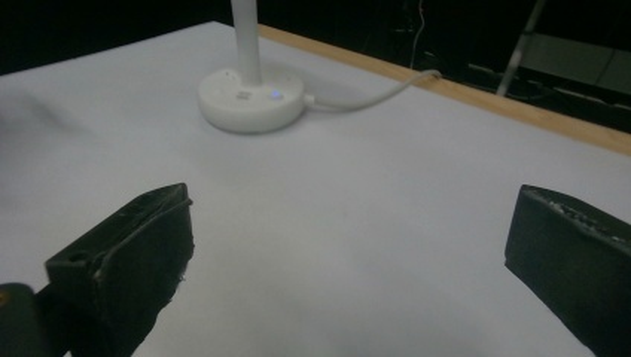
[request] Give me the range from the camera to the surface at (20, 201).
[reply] Around 253 mm.
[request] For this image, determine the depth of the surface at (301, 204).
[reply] Around 260 mm.
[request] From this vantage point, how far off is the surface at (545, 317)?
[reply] Around 194 mm.
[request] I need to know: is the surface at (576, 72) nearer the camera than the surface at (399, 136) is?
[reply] Nope.
